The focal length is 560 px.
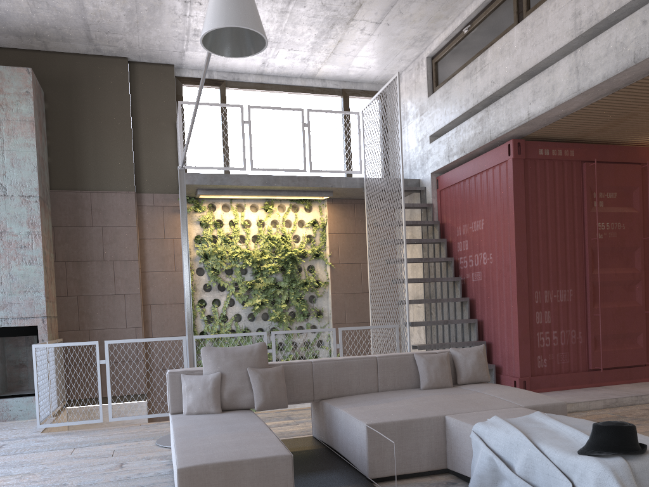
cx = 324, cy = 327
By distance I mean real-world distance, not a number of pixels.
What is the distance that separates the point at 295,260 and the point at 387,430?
569 cm

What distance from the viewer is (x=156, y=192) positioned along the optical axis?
8515 millimetres

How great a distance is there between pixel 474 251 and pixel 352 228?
2.43 m

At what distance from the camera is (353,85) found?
9.53m

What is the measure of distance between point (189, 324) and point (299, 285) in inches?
152

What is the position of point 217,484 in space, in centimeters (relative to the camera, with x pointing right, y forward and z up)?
(-60, 310, -88)

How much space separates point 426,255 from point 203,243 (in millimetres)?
3527

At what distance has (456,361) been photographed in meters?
5.30

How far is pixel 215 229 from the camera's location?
8.90 metres

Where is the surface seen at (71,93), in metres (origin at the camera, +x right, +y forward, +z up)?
(-3.66, 8.04, 3.38)

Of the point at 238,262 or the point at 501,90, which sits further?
the point at 238,262

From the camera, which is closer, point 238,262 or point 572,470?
point 572,470

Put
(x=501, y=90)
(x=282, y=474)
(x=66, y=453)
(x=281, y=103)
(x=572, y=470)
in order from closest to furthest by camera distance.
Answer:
(x=572, y=470), (x=282, y=474), (x=66, y=453), (x=501, y=90), (x=281, y=103)

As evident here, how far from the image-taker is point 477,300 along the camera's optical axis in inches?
300

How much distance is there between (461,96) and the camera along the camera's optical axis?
24.8 feet

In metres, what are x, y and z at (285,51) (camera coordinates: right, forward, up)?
(-0.58, 8.29, 4.12)

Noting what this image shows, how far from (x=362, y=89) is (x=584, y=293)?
5162 mm

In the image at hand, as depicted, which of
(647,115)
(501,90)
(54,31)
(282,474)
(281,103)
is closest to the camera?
(282,474)

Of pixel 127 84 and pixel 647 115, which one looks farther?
pixel 127 84

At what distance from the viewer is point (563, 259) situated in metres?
6.97

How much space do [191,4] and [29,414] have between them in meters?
5.60

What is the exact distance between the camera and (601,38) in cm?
518

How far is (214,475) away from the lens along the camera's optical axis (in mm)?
3096
